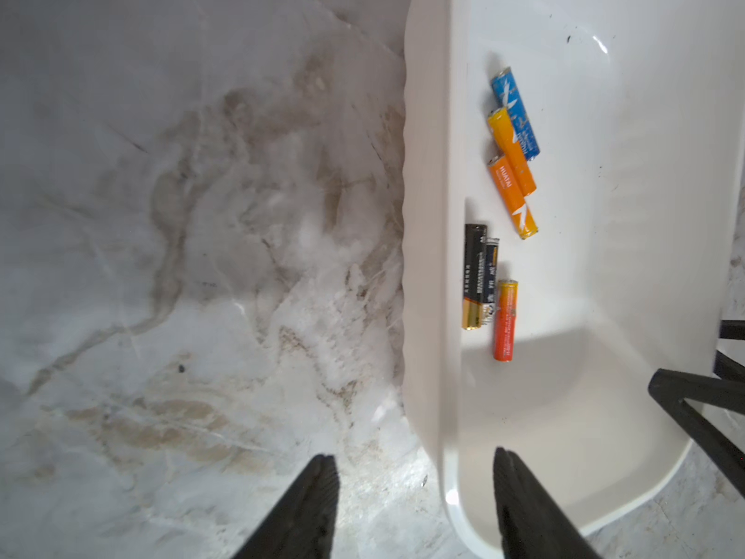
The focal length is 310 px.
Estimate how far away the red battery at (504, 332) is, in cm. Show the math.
Physical span ≈ 4.5 cm
Edge pixels: (502, 361), (508, 280)
Apparent span = √((508 − 502)² + (361 − 280)²) = 81 px
Depth = focal length × physical span / apparent span = 310 × 4.5 / 81 = 17.2 cm
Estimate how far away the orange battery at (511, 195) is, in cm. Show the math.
Physical span ≈ 4.6 cm
Edge pixels: (495, 157), (529, 236)
Apparent span = √((529 − 495)² + (236 − 157)²) = 86 px
Depth = focal length × physical span / apparent span = 310 × 4.6 / 86 = 16.6 cm
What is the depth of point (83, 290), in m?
0.12
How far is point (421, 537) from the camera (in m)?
0.19
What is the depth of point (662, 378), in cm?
15.5
